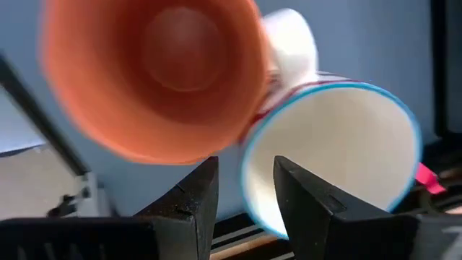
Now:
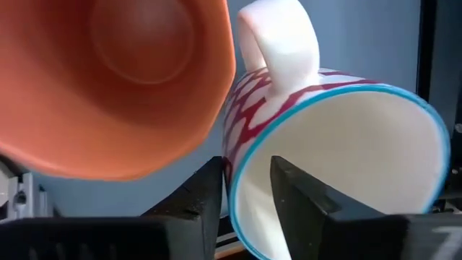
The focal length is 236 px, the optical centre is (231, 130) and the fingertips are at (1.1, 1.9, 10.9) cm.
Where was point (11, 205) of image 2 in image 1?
[78, 200]
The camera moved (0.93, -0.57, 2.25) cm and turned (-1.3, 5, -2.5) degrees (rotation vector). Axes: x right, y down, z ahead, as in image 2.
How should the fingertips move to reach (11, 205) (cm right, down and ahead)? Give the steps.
Match in image 1: (78, 200)
Lens distortion: small
Corrected for the turn = (78, 200) rotated by (1.3, -5, 2.5) degrees = (45, 191)
Disparity in x = 45 - 11 = 34 px
Pixels from centre = 45 - 231 = -186 px
Depth = (focal length · move right - pixels from centre · move ahead) / disparity = (236 · 0.93 - (-186) · 2.25) / 34 = (219.48 - (-418.5)) / 34 = 637.98 / 34 = 18.8 cm
Right of the camera ≈ -17.7 cm
Down from the camera ≈ 6.0 cm
From the fingertips = (right, down, depth) - fingertips = (-17.7, 6.0, 18.8) - (1.1, 1.9, 10.9) = (-18.8, 4.1, 7.9) cm
Is that point where the fingertips would close? no
